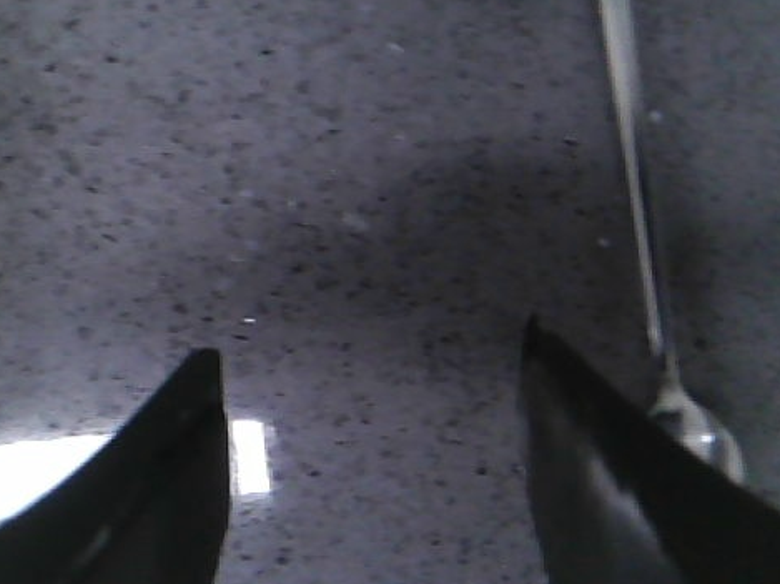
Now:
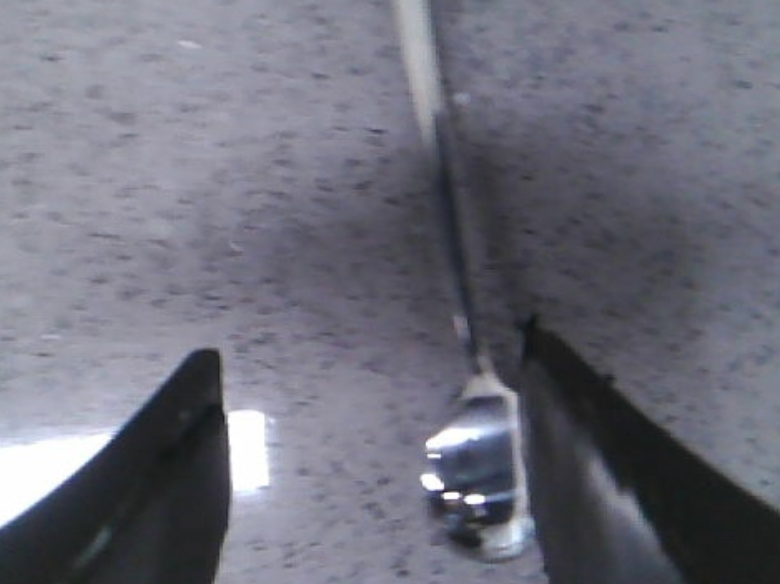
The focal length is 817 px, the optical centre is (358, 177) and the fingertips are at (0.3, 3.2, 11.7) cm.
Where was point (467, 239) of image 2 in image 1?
[659, 254]
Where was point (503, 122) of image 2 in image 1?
[695, 142]
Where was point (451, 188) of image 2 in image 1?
[649, 202]
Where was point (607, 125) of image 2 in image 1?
out of view
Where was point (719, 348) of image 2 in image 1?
out of view
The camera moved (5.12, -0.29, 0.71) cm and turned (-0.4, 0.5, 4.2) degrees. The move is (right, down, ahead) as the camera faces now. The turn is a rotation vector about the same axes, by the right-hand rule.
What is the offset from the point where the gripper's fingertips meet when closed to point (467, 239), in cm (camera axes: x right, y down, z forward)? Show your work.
In image 1: (659, 254)
Lens distortion: small
Without the rotation = (659, 254) rotated by (0.4, -0.5, -4.2) degrees = (655, 226)
Disparity in x = 655 − 467 = 188 px
Pixels from centre = 655 − 358 = 297 px
Depth = (focal length × move right − pixels from centre × move ahead) ÷ disparity = (817 × 5.12 − 297 × 0.71) ÷ 188 = (4183.04 − 210.87) ÷ 188 = 3972.17 ÷ 188 = 21.1 cm
Right of the camera = (x − centre x) × depth ÷ focal length = (467 − 358) × 21.1 ÷ 817 = 2.8 cm
Down from the camera = (y − centre y) × depth ÷ focal length = (239 − 177) × 21.1 ÷ 817 = 1.6 cm
From the fingertips = (right, down, depth) − fingertips = (2.8, 1.6, 21.1) − (0.3, 3.2, 11.7) = (2.5, -1.6, 9.4) cm
If I closed now, would that point be between the fingertips? no
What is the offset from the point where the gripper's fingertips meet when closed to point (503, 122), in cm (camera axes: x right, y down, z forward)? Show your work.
In image 1: (695, 142)
Lens distortion: small
Without the rotation = (695, 142) rotated by (0.4, -0.5, -4.2) degrees = (683, 112)
Disparity in x = 683 − 503 = 180 px
Pixels from centre = 683 − 358 = 325 px
Depth = (focal length × move right − pixels from centre × move ahead) ÷ disparity = (817 × 5.12 − 325 × 0.71) ÷ 180 = (4183.04 − 230.75) ÷ 180 = 3952.29 ÷ 180 = 22.0 cm
Right of the camera = (x − centre x) × depth ÷ focal length = (503 − 358) × 22.0 ÷ 817 = 3.9 cm
Down from the camera = (y − centre y) × depth ÷ focal length = (122 − 177) × 22.0 ÷ 817 = -1.5 cm
From the fingertips = (right, down, depth) − fingertips = (3.9, -1.5, 22.0) − (0.3, 3.2, 11.7) = (3.6, -4.7, 10.3) cm
If I closed now, would that point be between the fingertips? no
